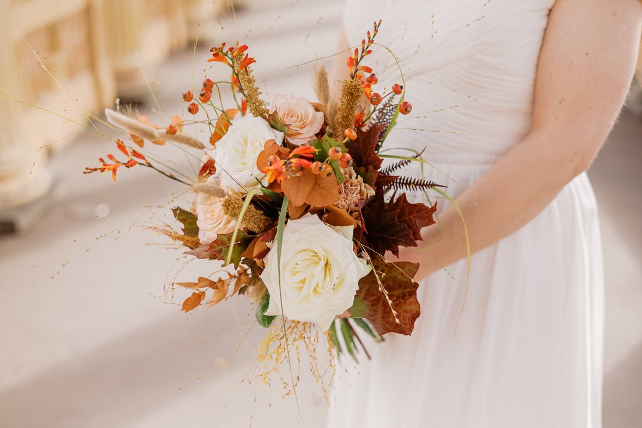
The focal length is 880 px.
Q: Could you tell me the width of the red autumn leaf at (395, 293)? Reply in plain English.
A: The width of the red autumn leaf at (395, 293) is 7.4 cm.
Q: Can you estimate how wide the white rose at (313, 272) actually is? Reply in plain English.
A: The breadth of the white rose at (313, 272) is about 9.5 cm.
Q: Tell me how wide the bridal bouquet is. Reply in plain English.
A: From the image, the width of the bridal bouquet is estimated at 31.8 cm.
